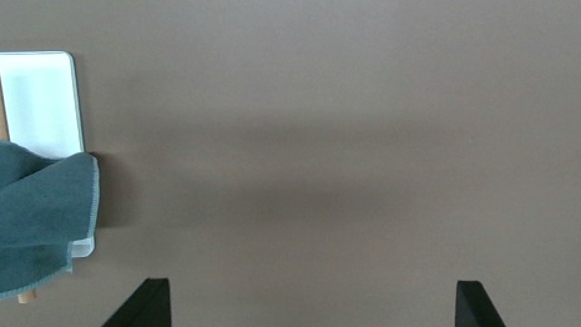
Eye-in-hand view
* **gripper tip distance to the towel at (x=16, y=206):** 40.2 cm.
